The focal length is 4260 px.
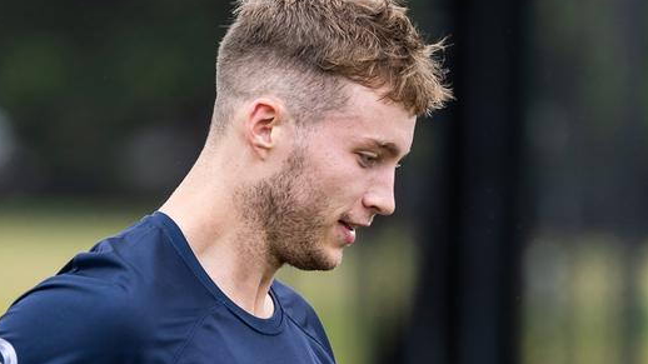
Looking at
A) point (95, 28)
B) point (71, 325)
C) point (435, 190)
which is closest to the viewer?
point (71, 325)

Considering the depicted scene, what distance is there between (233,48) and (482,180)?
1633 centimetres

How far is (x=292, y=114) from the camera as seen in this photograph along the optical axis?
668 cm

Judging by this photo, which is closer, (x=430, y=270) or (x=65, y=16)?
(x=430, y=270)

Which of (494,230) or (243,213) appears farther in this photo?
(494,230)

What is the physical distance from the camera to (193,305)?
21.4ft

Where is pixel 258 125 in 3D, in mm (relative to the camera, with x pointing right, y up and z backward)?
(-103, 89, -6707)

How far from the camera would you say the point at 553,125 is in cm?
2433

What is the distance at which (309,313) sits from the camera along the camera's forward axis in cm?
749

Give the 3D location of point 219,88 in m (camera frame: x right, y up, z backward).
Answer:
(-0.17, 0.15, -6.90)

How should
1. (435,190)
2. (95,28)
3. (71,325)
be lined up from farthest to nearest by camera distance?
1. (95,28)
2. (435,190)
3. (71,325)

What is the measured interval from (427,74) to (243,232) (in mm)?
400

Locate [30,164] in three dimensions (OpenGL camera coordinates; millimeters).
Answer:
(-2374, 142, -34475)

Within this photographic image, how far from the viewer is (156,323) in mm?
6384

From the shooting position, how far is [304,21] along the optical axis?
22.3ft

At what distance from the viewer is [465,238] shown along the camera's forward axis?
23.2 metres

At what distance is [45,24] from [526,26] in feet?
28.5

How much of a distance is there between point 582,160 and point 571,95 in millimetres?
386

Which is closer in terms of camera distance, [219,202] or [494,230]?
[219,202]

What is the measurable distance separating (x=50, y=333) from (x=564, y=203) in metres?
18.3

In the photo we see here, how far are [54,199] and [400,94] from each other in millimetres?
27504

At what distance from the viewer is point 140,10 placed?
97.7ft

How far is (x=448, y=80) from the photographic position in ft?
75.2
